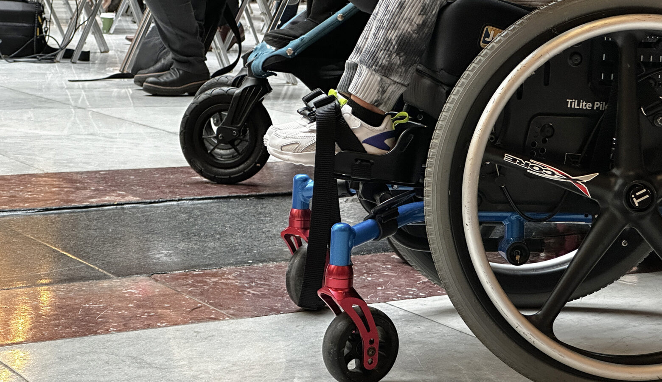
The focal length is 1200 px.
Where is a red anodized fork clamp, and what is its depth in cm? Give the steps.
Pixel: (346, 301)
Edges: (329, 264), (377, 363)
Size in pixels = sqrt((377 - 329)^2 + (363 - 264)^2) = 110 px
True size: about 15.0 cm
Distance from the camera = focal length * true size / size in pixels = 1200 * 15.0 / 110 = 163.6 cm
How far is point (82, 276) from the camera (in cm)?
206.8
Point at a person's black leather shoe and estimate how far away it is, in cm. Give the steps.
Pixel: (175, 82)
Edges: (142, 87), (208, 79)
Size in pixels = sqrt((208 - 142)^2 + (87 - 79)^2) = 66 px
True size: about 25.0 cm
Distance from the camera = focal length * true size / size in pixels = 1200 * 25.0 / 66 = 454.5 cm
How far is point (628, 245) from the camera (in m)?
1.81
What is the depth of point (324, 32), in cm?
239.0
